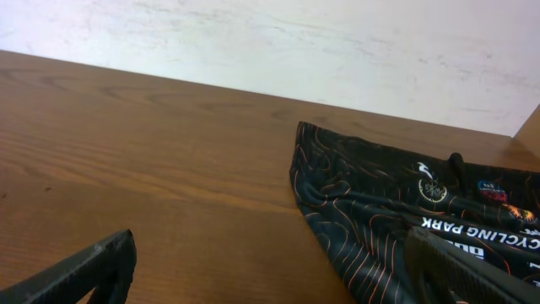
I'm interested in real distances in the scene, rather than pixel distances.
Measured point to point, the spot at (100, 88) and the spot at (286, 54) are 371 millimetres apart.
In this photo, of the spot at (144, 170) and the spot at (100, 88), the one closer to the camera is the spot at (144, 170).
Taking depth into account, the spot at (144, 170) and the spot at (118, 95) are 232 millimetres apart.
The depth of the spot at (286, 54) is 565 millimetres.
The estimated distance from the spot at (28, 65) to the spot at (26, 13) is 106 millimetres.
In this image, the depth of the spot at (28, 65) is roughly 556 millimetres.
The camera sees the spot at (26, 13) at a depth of 558 millimetres.
